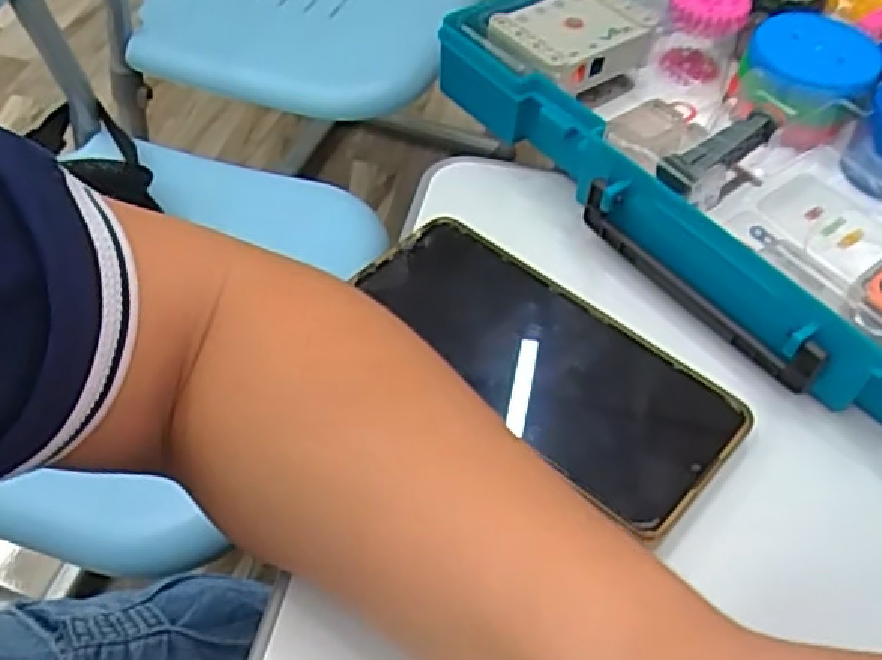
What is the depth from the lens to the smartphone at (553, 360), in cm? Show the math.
Opposite edges: (402, 240), (707, 484)
Physical size across the view: about 15.3 cm
Size in the image = sqrt((707 - 402)^2 + (484 - 240)^2) = 391 px
Focal length: about 830 px
Distance from the camera = focal length * physical size / size in the image = 830 * 15.3 / 391 = 32.5 cm
